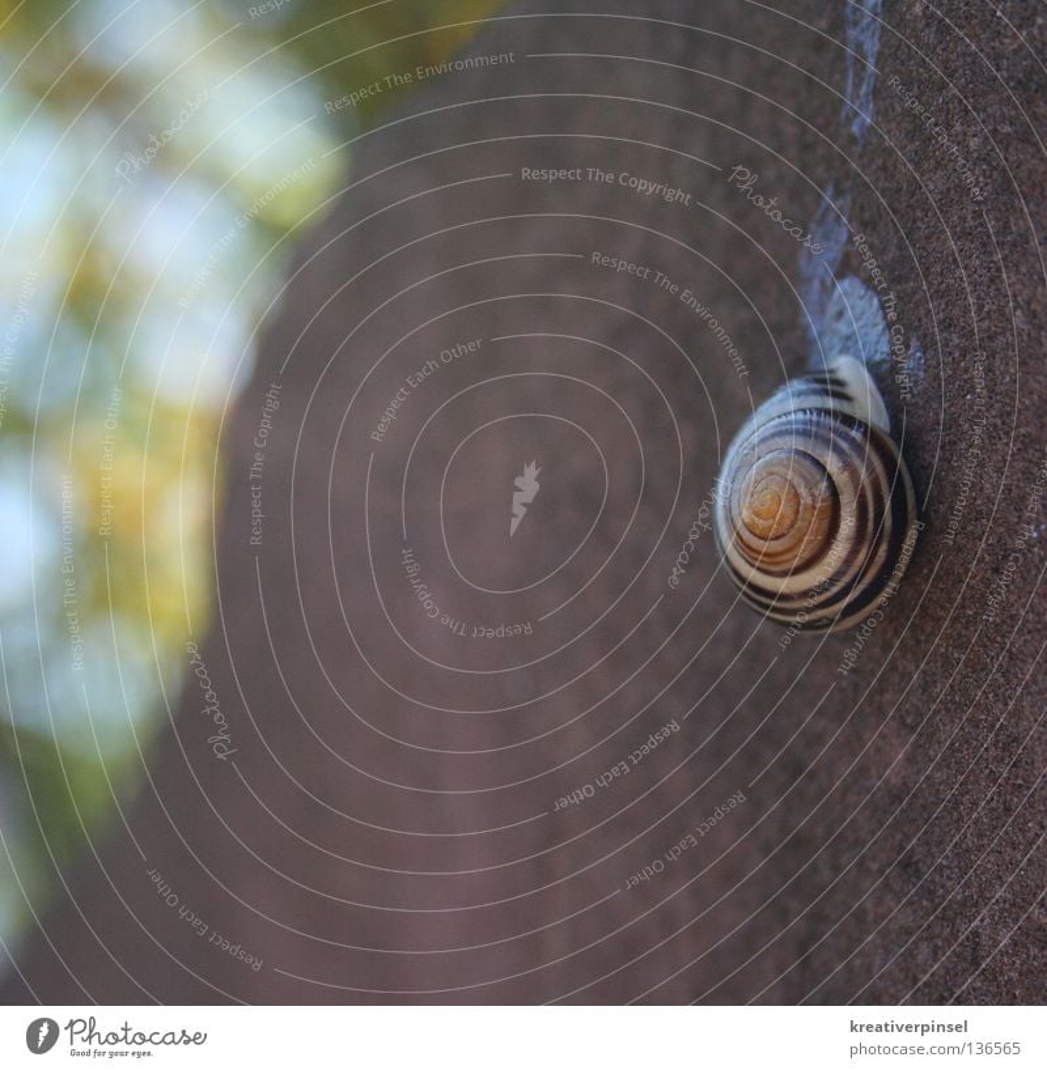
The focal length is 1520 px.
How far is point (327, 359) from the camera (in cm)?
13.6
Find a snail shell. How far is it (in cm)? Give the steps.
Location: (817, 501)
Endpoints: (806, 627), (830, 365)
Span in pixels = √((830 - 806)² + (627 - 365)²) = 263 px
Actual span ≈ 2.1 cm
Depth = focal length × actual span / span in pixels = 1520 × 2.1 / 263 = 12.1 cm
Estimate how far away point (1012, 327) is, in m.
0.12
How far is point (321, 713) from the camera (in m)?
0.14
